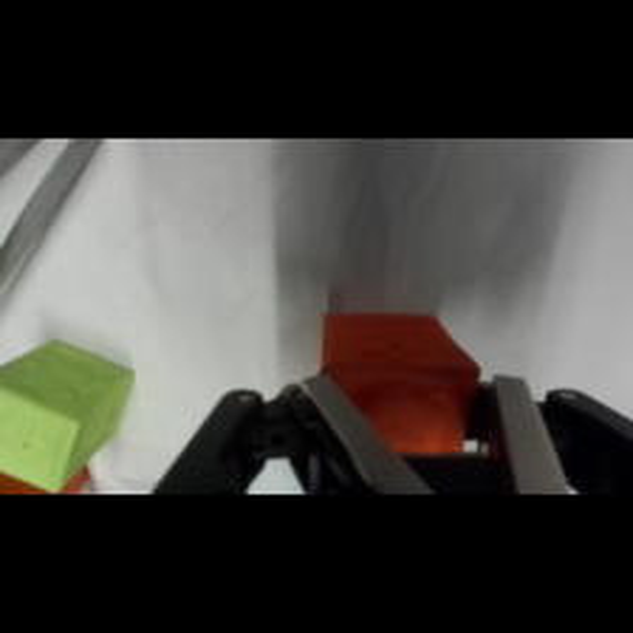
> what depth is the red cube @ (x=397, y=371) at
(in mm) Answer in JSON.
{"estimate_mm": 121}
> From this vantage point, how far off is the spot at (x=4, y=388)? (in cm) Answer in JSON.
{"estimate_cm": 16.9}
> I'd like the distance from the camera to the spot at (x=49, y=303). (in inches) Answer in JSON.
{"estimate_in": 8.1}
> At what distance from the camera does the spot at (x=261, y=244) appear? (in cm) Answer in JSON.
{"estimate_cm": 18.5}
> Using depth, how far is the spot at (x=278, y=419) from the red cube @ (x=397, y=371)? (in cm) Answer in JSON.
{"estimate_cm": 4.5}
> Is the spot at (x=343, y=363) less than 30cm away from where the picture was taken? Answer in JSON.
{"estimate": true}
